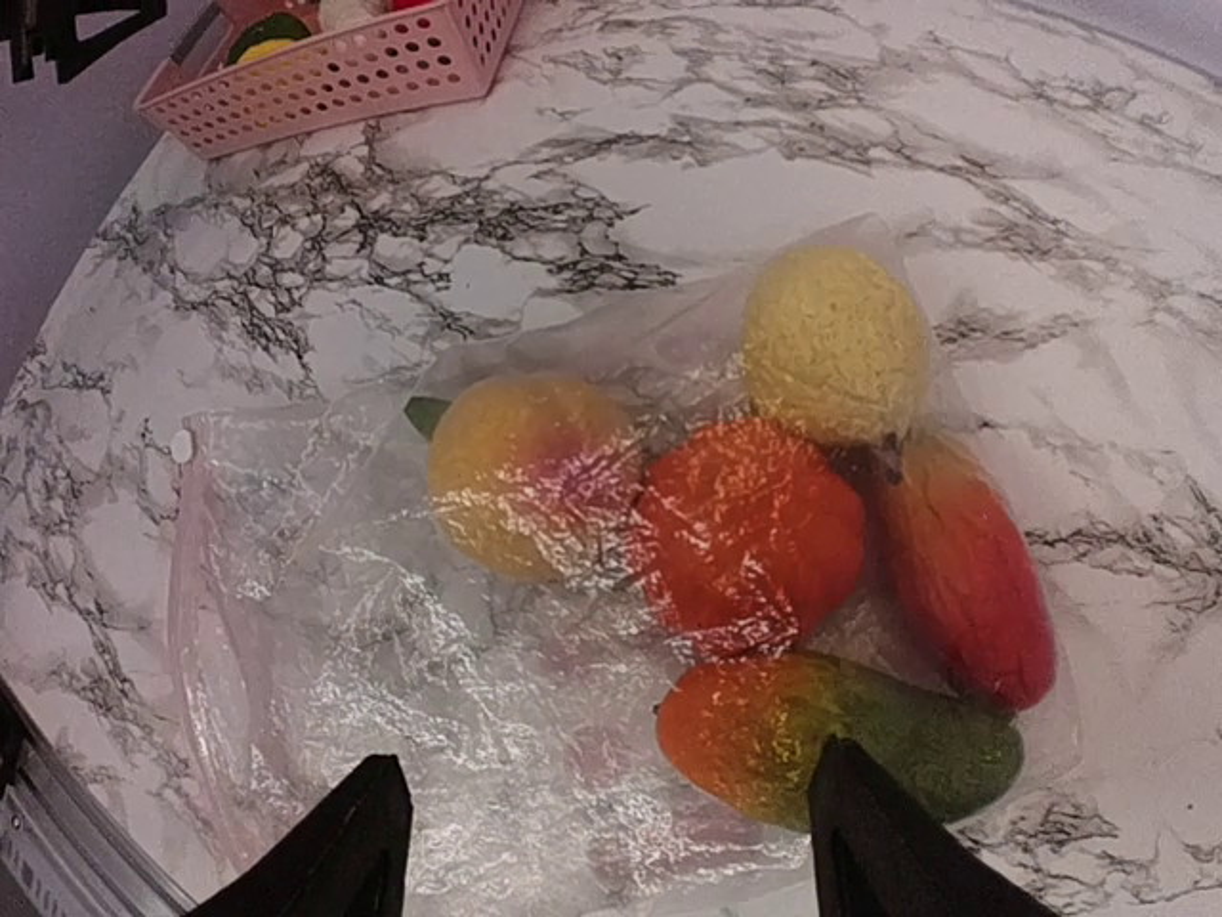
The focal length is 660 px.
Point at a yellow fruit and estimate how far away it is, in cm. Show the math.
Pixel: (531, 457)
Endpoints: (480, 560), (584, 382)
Span in pixels = √((584 - 480)² + (560 - 382)²) = 206 px
True span ≈ 6.9 cm
Depth = focal length · true span / span in pixels = 660 · 6.9 / 206 = 22.1 cm
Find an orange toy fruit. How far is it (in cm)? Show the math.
Pixel: (749, 524)
Endpoints: (670, 452), (817, 625)
Span in pixels = √((817 - 670)² + (625 - 452)²) = 227 px
True span ≈ 7.3 cm
Depth = focal length · true span / span in pixels = 660 · 7.3 / 227 = 21.2 cm
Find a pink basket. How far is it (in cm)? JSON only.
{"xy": [426, 56], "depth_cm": 34.2}
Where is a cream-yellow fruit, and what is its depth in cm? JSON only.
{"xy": [837, 335], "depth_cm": 19.4}
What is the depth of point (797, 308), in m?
0.204
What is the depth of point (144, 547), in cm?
32.1
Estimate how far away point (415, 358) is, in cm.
31.8
